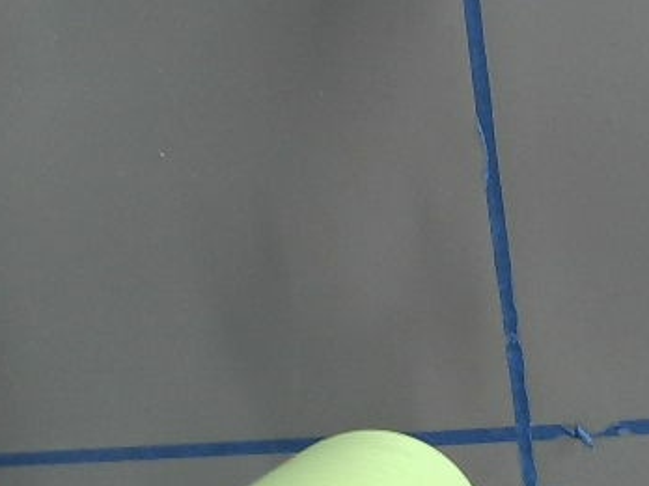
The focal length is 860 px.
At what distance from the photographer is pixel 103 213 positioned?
0.60 meters

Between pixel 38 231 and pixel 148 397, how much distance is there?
136mm

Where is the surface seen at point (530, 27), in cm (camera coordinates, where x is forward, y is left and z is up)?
(50.4, -12.3, 13.0)

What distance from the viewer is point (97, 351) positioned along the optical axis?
612mm

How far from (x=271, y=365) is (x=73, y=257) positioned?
0.16 m

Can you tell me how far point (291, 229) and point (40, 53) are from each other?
20.9 centimetres

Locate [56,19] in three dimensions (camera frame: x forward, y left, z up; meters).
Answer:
(0.594, 0.175, 0.148)

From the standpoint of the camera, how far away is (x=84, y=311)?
0.61 meters

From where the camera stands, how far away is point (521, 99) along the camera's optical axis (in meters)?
0.51

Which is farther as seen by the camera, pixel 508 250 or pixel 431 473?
pixel 508 250

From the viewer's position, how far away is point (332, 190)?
55.1 centimetres

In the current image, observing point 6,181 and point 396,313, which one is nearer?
point 396,313

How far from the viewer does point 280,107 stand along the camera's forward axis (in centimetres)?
55.6

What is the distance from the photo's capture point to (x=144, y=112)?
1.914 feet

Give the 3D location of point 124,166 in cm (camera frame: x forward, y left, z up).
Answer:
(59.2, 13.2, 5.1)

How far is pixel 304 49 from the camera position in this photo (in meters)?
0.55

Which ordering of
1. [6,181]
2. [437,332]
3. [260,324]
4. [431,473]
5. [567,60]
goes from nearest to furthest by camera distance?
[431,473] → [567,60] → [437,332] → [260,324] → [6,181]

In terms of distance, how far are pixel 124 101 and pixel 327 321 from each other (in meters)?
0.20

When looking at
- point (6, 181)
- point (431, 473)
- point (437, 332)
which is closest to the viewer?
point (431, 473)

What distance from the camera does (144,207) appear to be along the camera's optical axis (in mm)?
591

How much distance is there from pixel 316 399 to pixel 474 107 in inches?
8.46

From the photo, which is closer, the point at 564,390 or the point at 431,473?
the point at 431,473

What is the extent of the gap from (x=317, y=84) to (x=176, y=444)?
26.1 centimetres
